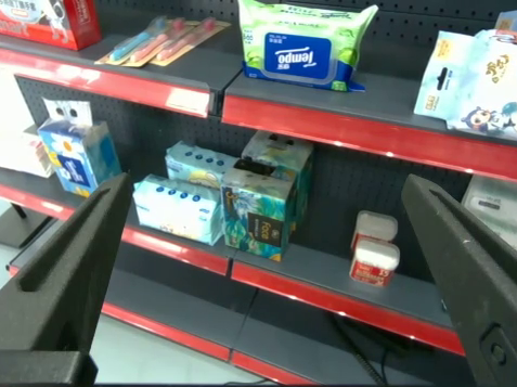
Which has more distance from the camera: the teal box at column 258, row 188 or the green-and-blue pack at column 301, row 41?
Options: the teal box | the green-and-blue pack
the teal box

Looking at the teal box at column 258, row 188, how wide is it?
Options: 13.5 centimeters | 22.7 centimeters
13.5 centimeters

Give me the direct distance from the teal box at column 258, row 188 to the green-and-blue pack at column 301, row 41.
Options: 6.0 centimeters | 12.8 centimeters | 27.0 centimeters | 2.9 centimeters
27.0 centimeters

